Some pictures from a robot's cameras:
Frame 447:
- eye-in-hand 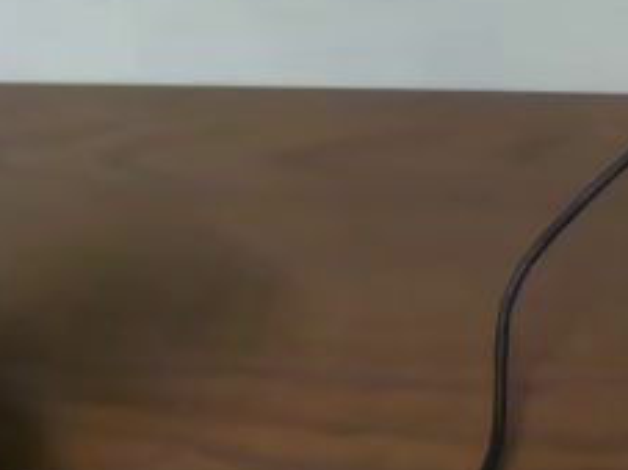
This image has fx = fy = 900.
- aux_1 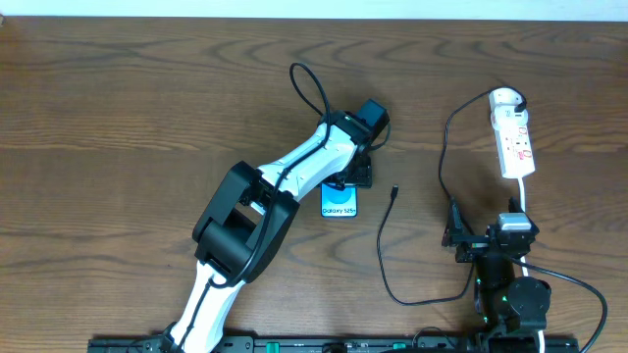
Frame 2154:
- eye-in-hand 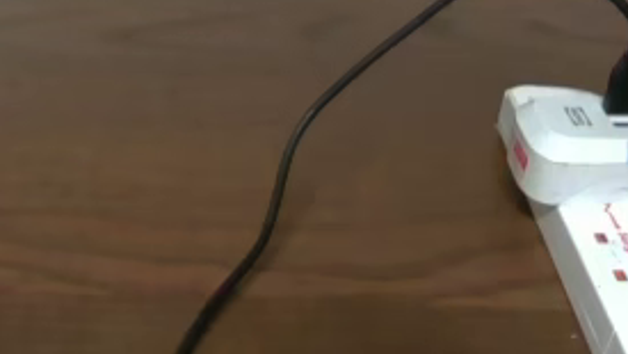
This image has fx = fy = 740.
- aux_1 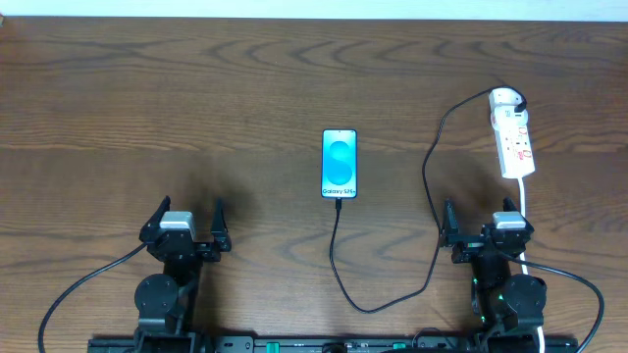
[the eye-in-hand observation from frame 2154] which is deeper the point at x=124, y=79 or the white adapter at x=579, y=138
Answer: The point at x=124, y=79 is the more distant one.
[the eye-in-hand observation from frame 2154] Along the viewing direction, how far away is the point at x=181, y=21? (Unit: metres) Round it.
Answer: 0.53 metres or so.
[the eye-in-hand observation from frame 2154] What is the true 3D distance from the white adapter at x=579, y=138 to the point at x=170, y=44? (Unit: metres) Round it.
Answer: They're about 0.28 metres apart.
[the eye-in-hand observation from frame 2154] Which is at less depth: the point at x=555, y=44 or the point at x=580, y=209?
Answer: Looks like the point at x=580, y=209.
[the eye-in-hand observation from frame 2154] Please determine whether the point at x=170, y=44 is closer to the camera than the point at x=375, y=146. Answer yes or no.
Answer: No.
